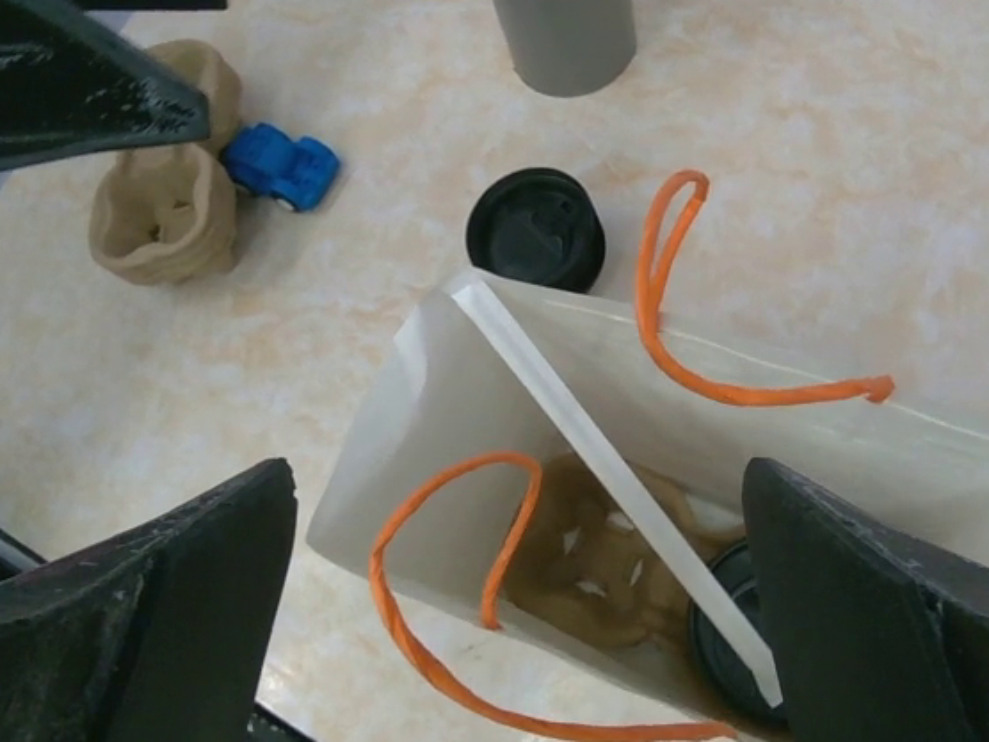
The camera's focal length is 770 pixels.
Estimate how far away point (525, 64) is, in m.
0.624
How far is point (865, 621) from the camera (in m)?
0.094
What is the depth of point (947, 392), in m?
0.488
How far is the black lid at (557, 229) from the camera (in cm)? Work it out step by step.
True span ~ 9.4 cm
Edges: (474, 211), (603, 239)
Span in pixels = sqrt((603 - 474)**2 + (239 - 211)**2) = 132 px
Distance from the camera = focal length * true span / span in pixels = 770 * 9.4 / 132 = 54.8 cm
